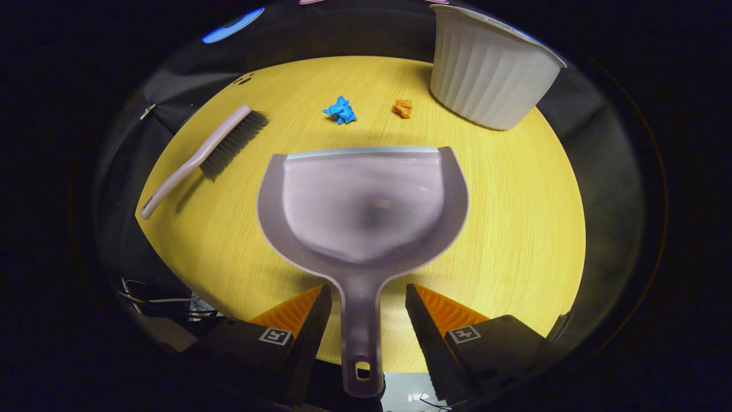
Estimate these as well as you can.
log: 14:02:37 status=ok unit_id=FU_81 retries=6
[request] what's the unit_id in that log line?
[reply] the unit_id is FU_81.
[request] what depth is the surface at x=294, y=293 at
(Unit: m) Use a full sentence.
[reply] The camera sees the surface at x=294, y=293 at a depth of 0.167 meters.
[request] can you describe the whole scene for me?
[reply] a light wooden table sits against dark surroundings, seen through a wide fisheye lens. a pale mauve dustpan is in the middle between two gripper fingers, with a matching brush off to the left. farther back there are a blue scrap, an orange scrap and a white ribbed bin.
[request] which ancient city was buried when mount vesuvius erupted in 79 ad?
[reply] pompeii was buried by that eruption, along with nearby towns like herculaneum.
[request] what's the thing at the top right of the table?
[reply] it's a white bin with ribbed sides.
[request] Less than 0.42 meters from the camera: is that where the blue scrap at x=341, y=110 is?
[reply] Yes
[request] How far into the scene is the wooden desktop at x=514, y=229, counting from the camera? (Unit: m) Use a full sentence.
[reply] Looking through the camera, the wooden desktop at x=514, y=229 is about 0.176 meters away.
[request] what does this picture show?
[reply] a gripper's view of a dustpan over a wooden table, with a brush, two crumpled scraps and a white bin around it.
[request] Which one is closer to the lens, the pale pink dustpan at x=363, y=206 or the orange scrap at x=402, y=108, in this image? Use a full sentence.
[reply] Looking at the pale pink dustpan at x=363, y=206 and the orange scrap at x=402, y=108, the camera sits closer to the pale pink dustpan.
